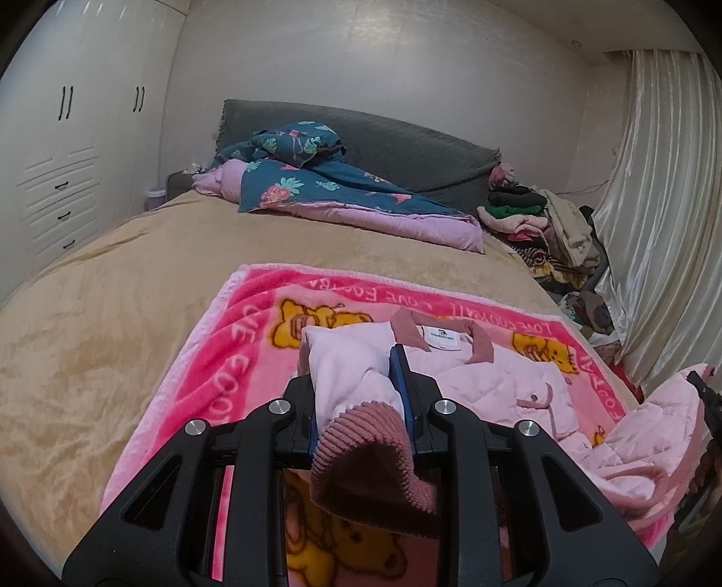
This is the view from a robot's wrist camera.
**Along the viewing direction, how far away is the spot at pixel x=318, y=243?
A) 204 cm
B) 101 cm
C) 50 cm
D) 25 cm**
B

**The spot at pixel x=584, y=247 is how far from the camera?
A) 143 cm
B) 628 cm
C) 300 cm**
A

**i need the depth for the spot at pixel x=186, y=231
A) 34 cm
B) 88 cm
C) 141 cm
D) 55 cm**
B

